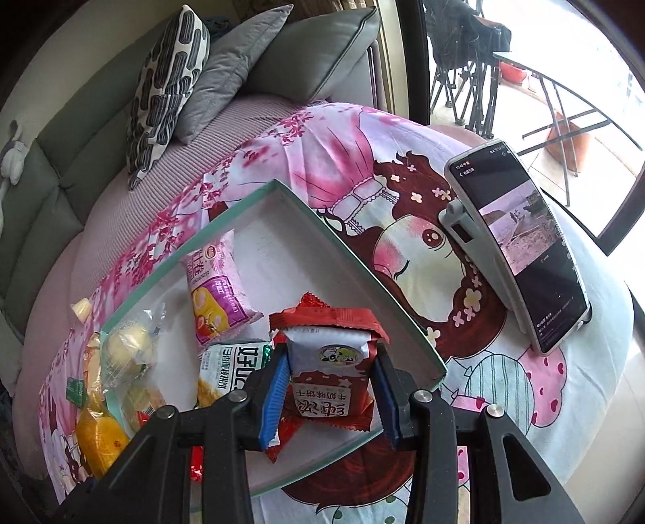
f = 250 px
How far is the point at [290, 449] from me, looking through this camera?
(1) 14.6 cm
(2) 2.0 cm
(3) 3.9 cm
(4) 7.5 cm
1

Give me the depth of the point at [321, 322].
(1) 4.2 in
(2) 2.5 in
1

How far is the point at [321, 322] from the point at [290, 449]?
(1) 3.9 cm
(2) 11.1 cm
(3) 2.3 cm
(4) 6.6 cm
2

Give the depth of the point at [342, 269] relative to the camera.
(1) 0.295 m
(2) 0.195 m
2

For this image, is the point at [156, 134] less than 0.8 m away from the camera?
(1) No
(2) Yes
2

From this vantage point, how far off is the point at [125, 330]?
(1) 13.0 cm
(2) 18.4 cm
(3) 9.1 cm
2

